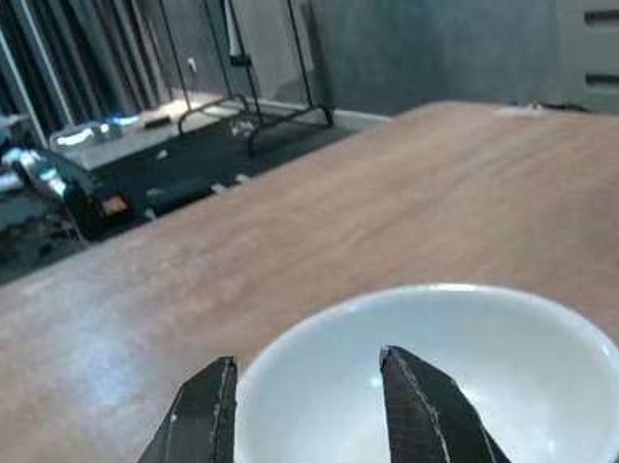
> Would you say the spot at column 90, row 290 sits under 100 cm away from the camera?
Yes
